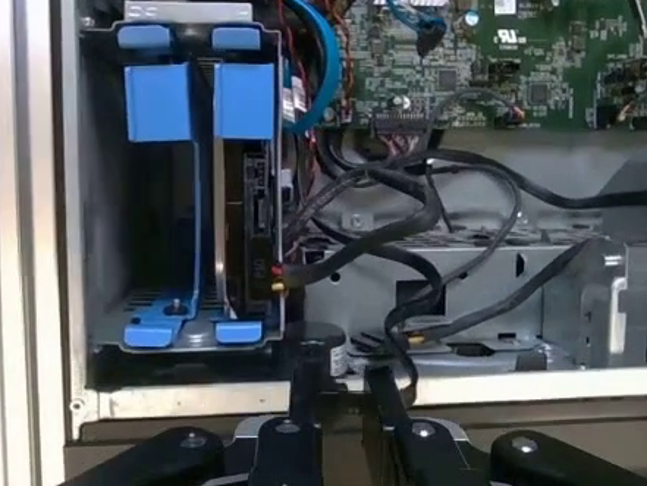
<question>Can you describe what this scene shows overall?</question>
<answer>The photo looks into an open computer case, with a metal bay holding blue brackets on the left and a green circuit board at the top right. Black cables loop across the middle of the metal chassis. Dark gripper jaws reach in from the bottom edge.</answer>
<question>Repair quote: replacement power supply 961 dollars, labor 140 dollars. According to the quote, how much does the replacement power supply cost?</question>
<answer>The replacement power supply costs 961 dollars.</answer>
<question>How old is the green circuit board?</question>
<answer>Can't tell from the photo.</answer>
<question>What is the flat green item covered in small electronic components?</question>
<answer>A circuit board</answer>
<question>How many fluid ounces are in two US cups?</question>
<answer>16 fluid ounces</answer>
<question>At what distance from the camera does point <209, 179> appear in m? Reply in plain English.</question>
<answer>The distance from the camera to point <209, 179> comes out to 0.23 meters.</answer>
<question>Tell me how far into the scene the point @ <254, 222> sits, measured from the camera. Use m. Reply in plain English.</question>
<answer>The estimated depth of the point @ <254, 222> from the camera is 0.21 meters.</answer>
<question>Tell me how far into the scene point <260, 160> sits, measured from the camera. Use m. Reply in plain English.</question>
<answer>The depth of point <260, 160> is 0.21 meters.</answer>
